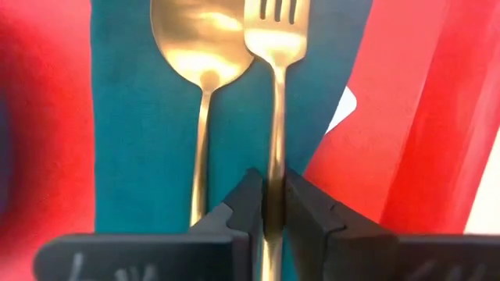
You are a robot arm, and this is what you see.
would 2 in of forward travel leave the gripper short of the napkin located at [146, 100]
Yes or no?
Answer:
No.
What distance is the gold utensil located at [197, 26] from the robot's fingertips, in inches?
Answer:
3.2
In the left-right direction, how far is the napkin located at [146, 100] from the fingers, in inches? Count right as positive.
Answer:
-2.5
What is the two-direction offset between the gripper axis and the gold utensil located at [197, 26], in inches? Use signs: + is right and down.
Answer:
-1.4, -2.5
